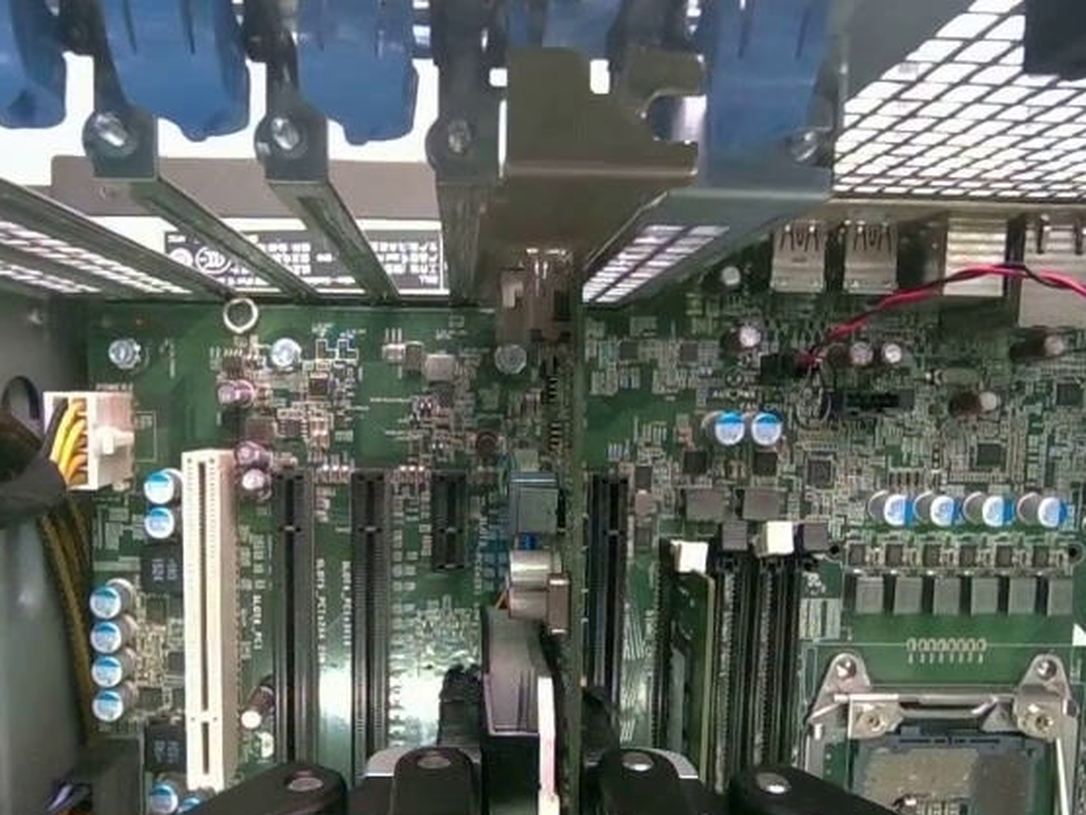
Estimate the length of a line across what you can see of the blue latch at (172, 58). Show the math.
Real size ≈ 1.3 cm
Edges: (115, 68), (242, 47)
Size in the image = √((242 - 115)² + (68 - 47)²) = 129 px
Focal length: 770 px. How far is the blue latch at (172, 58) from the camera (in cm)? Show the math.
Depth = focal length · real size / size in the image = 770 · 1.3 / 129 = 7.8 cm
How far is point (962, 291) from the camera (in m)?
0.173
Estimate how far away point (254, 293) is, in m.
0.193
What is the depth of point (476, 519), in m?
0.203
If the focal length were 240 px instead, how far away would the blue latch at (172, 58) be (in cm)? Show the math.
Depth = focal length · real size / size in the image = 240 · 1.3 / 129 = 2.4 cm
